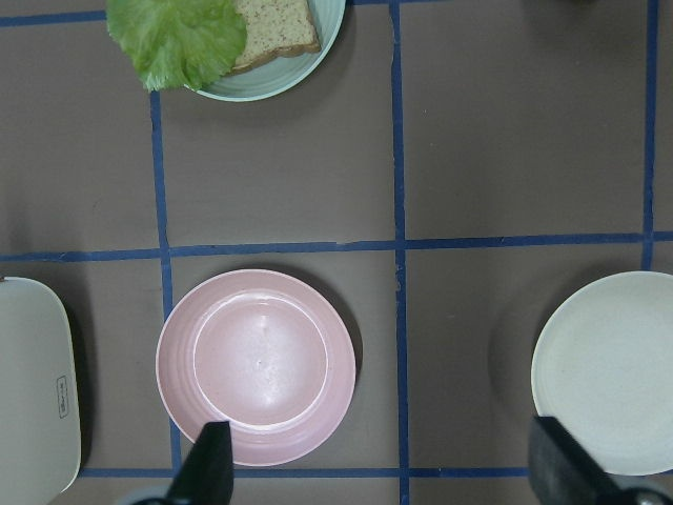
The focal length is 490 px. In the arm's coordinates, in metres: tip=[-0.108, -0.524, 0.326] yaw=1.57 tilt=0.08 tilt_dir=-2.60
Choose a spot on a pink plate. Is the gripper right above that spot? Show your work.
Pink plate: pixel (256, 357)
Spot straight below the gripper: (368, 295)
Offset right in the image ≈ -0.120 m
Offset up in the image ≈ -0.065 m
Image right, in the arm's axes = (cos(yaw), sin(yaw)) = (cos(1.57), sin(1.57)) = (0.001, 1.000)
Image up, in the arm's axes = (-sin(yaw), cos(yaw)) = (-1.000, 0.001)
Move = offset right · image right + offset up · image up = -0.120 · (0.001, 1.000) + (-0.065) · (-1.000, 0.001) = (0.065, -0.120) m
New position = tip + move = (-0.108, -0.524) + (0.065, -0.120) = (-0.043, -0.644) m
Distance to move = √(0.065² + (-0.120)²) = 0.136 m
Lined up (within 0.02 m)? 0.136 ≥ 0.02, so no
